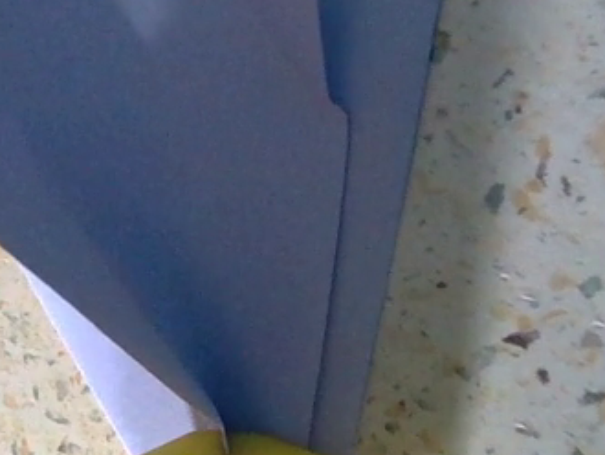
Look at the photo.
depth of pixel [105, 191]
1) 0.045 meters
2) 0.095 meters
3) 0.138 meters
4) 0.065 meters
2
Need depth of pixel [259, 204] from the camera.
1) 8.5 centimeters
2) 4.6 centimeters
1
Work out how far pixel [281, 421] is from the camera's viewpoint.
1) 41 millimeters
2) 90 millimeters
2
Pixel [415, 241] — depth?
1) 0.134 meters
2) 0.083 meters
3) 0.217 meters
2
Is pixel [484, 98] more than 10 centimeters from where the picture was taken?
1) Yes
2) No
2
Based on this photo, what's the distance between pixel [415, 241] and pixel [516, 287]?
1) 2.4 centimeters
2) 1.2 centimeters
2
